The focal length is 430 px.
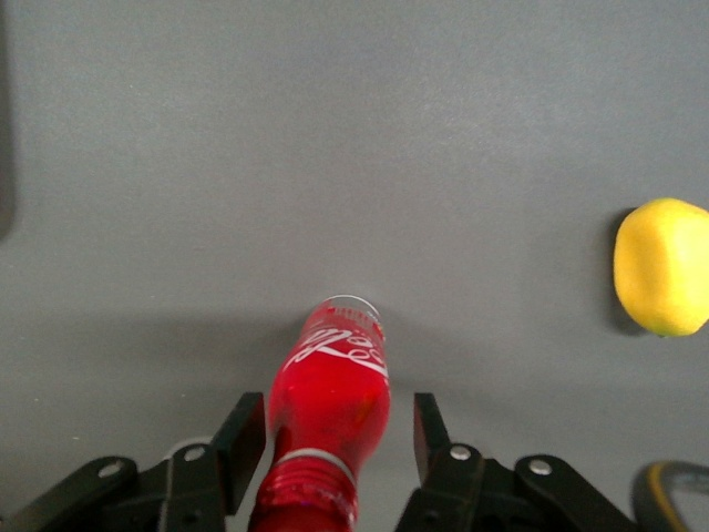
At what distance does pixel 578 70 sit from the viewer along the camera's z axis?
270mm

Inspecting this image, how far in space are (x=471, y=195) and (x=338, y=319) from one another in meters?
0.130

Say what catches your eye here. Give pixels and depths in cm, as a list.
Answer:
- small glossy red coke bottle (330, 416): 13.7 cm

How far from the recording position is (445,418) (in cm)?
29.8

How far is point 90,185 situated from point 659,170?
1.229 feet

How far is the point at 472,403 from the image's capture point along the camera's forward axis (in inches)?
11.69

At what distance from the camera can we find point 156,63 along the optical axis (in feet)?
0.884

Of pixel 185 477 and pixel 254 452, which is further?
pixel 254 452

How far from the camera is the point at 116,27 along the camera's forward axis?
26.7 centimetres

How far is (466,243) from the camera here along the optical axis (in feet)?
0.930

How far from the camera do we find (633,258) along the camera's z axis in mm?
263

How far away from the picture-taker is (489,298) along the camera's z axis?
28.8 centimetres

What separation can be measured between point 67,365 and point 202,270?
118 mm

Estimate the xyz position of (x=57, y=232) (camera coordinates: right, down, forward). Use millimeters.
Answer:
(-202, -23, 283)

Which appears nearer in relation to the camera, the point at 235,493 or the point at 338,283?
the point at 235,493

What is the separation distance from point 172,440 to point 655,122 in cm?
39.1

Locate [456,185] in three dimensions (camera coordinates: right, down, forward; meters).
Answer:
(0.064, -0.053, 0.279)

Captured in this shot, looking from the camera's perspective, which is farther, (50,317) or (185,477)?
(50,317)
